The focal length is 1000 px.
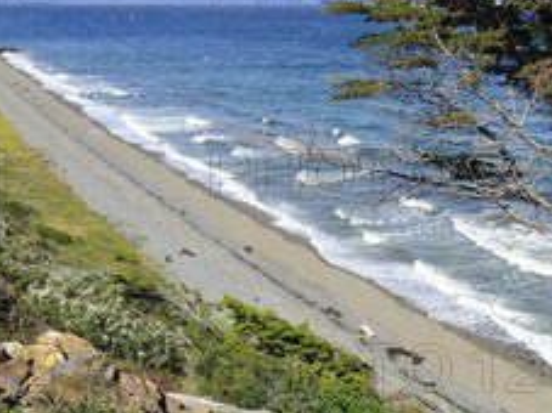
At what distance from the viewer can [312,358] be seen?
62.0ft

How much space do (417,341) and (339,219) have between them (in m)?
13.7

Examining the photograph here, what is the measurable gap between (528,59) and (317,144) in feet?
9.92

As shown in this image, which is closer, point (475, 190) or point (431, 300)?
point (475, 190)

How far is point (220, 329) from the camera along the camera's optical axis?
2049 cm

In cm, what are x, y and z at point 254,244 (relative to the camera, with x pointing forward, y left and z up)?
(3495, 69, -130)

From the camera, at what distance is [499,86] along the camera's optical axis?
39.3 ft

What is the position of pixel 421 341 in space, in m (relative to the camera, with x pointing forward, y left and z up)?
(25.65, -3.77, -3.50)

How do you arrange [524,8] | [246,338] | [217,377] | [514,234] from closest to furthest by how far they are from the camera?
[524,8] < [217,377] < [246,338] < [514,234]

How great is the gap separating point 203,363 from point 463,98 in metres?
6.20

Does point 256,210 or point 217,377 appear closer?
point 217,377

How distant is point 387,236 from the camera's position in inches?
1425

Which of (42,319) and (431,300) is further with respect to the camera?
(431,300)

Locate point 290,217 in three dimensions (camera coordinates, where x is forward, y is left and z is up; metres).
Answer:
(39.61, -0.62, -0.43)

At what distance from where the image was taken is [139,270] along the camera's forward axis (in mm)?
26615

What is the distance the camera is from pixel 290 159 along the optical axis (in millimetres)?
52329

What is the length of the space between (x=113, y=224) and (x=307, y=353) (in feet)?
54.7

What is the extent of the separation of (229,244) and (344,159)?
22695mm

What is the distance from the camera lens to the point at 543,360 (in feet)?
78.9

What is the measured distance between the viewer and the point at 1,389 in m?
9.48

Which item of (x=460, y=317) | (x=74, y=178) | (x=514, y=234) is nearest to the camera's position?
(x=460, y=317)

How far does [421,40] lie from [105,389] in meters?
4.94

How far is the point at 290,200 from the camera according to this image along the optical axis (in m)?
42.6
